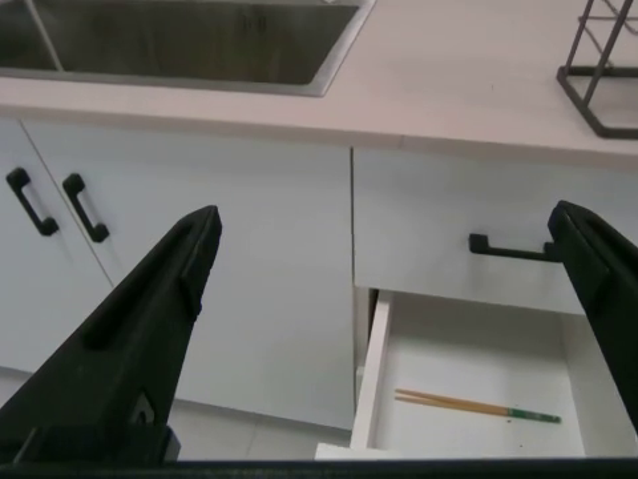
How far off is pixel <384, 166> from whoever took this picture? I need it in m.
about 0.435 m

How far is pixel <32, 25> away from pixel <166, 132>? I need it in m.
about 0.628 m

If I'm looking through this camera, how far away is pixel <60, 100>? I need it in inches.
about 19.1 in

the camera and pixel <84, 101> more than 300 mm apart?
yes

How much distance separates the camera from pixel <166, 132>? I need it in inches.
about 18.5 in

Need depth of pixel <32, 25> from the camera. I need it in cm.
about 87.7 cm

